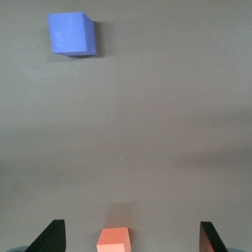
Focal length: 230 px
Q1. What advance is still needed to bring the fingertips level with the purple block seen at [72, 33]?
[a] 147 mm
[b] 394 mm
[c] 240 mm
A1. c

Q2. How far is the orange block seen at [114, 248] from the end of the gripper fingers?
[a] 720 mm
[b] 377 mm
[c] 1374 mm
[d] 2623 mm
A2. b

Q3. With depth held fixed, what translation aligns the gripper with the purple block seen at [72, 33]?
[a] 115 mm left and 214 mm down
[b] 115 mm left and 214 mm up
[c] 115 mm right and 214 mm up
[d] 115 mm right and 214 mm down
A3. b

